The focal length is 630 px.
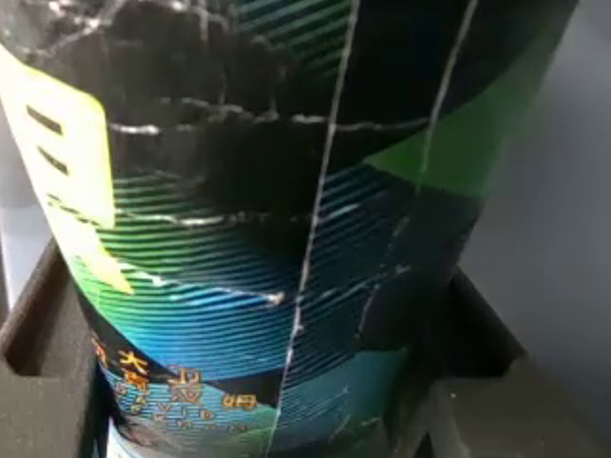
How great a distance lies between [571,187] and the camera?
0.280 meters

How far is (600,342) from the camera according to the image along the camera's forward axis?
240 millimetres

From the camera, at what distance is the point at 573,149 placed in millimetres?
292

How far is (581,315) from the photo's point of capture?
246 millimetres

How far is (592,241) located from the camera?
264mm

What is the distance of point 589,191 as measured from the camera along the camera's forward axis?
0.913ft

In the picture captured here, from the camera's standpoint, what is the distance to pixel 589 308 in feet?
0.813

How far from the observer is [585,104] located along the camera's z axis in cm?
30.7
